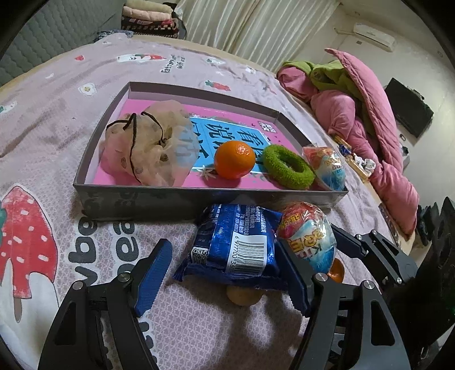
<question>For which would a laser rangefinder at the camera measure a shorter light flight time: the wrapped toy egg at (327, 168) or the blue snack packet at (236, 250)?
A: the blue snack packet
B: the wrapped toy egg</question>
<answer>A</answer>
<question>With +z pointing forward from the camera, does the blue snack packet at (236, 250) have the greater z coordinate compared with the wrapped toy egg at (327, 168)?
A: no
B: yes</question>
<answer>A</answer>
<question>Suppose this photo were printed on window glass so it reads correctly from indoors. Seen from outdoors, is the orange at (235, 159) to the left or right of the wrapped toy egg at (327, 168)?
A: right
B: left</question>
<answer>A</answer>
<question>Which way should the wrapped toy egg at (327, 168) be pushed to move it toward the nearest side edge of the photo, right or left?
A: right
B: left</question>
<answer>A</answer>
<question>Treated as a south-up map, would the blue snack packet at (236, 250) lie to the south of the orange at (235, 159)?
A: no
B: yes</question>
<answer>A</answer>
<question>Moving sideways at a steady speed, the tray at (122, 196) would exit the picture quickest by heading which way, left or right?
A: left
B: right</question>
<answer>A</answer>
